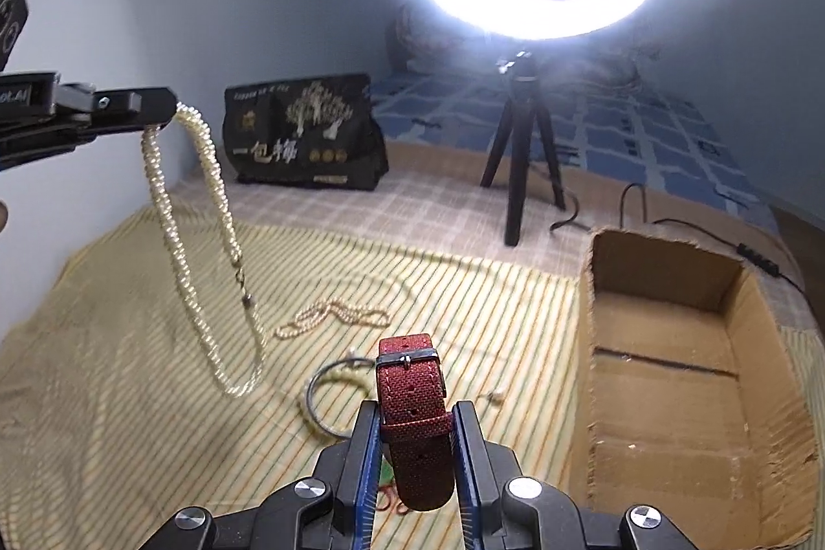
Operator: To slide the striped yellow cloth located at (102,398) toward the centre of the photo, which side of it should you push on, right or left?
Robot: Left
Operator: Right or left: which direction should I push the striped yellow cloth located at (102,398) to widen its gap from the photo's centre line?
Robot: Left
